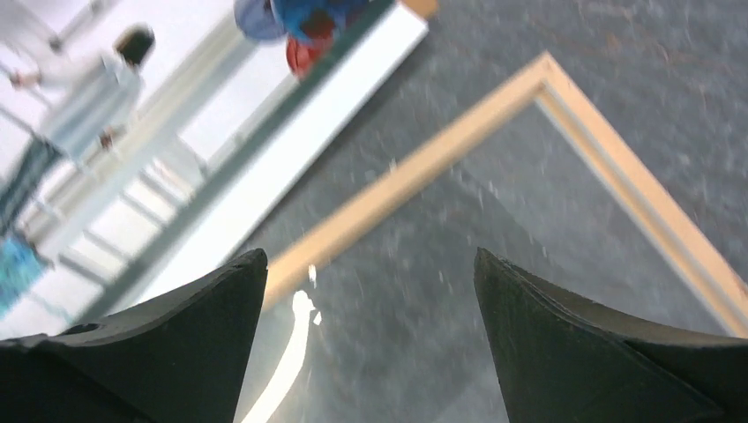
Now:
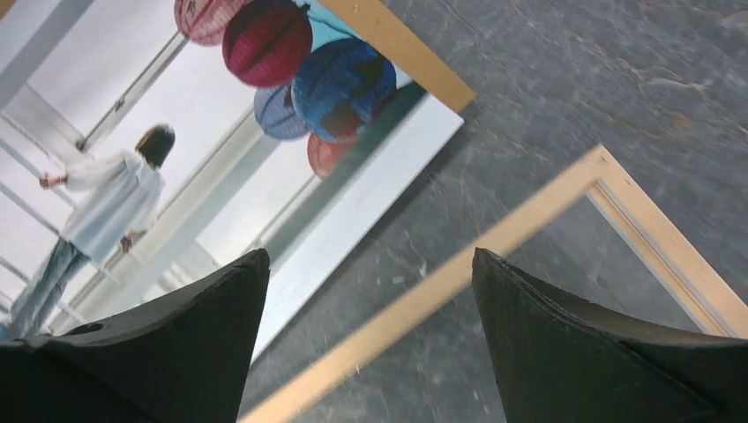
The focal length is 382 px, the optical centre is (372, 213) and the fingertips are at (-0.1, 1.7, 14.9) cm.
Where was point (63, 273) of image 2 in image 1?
[38, 172]
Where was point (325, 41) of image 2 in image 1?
out of view
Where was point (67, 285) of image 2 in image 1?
[44, 182]
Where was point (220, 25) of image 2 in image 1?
out of view
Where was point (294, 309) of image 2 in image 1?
[271, 204]
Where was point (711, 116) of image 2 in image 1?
[636, 37]
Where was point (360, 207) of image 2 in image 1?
[335, 104]
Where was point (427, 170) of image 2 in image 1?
[395, 77]
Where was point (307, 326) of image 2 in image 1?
[285, 220]
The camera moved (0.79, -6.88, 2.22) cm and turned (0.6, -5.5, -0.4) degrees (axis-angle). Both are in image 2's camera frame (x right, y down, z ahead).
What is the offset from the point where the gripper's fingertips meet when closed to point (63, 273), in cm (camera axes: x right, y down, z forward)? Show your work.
In image 1: (38, 172)
Lens distortion: small
With the camera's turn undone = (38, 172) rotated by (-0.6, 5.5, 0.4) degrees = (98, 177)
Disparity in y = 177 - 273 = -96 px
Pixels from centre = 177 - 213 = -36 px
Depth = (focal length * move down - pixels from centre * move ahead) / disparity = (382 * (-6.88) - (-36) * 2.22) / (-96) = (-2628.16 - (-79.92)) / (-96) = -2548.24 / (-96) = 26.5 cm
Right of the camera ~ -21.7 cm
Down from the camera ~ 4.3 cm
Offset = (right, down, depth) - fingertips = (-21.7, 4.3, 26.5) - (-0.1, 1.7, 14.9) = (-21.6, 2.6, 11.6) cm
Would closing now pinch that exact spot? no
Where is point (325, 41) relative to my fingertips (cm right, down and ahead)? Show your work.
In image 1: out of view, so can't triangulate
Estimated depth ~ 24.8 cm
Right of the camera = (x - centre x) * depth / focal length = (325 - 372) * 24.8 / 382 = -3.1 cm
Down from the camera = (y - centre y) * depth / focal length = (41 - 213) * 24.8 / 382 = -11.2 cm
Offset = (right, down, depth) - fingertips = (-3.1, -11.2, 24.8) - (-0.1, 1.7, 14.9) = (-3.0, -12.9, 9.9) cm
Would closing now pinch that exact spot? no
